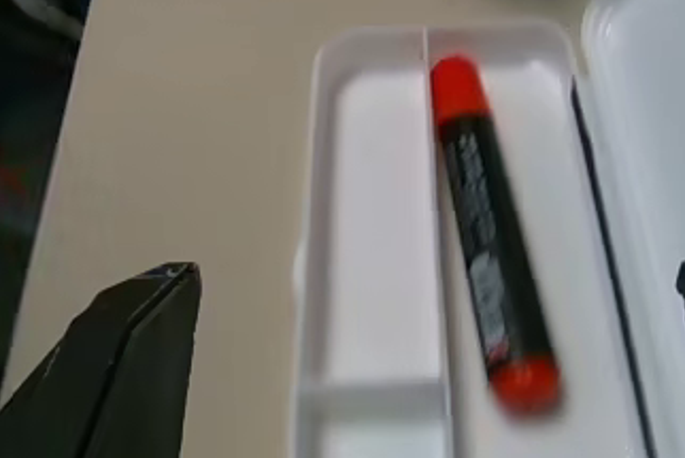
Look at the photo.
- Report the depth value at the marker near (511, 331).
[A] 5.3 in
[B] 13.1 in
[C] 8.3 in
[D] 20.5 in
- [C] 8.3 in
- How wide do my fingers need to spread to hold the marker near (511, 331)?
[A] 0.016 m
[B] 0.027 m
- [A] 0.016 m
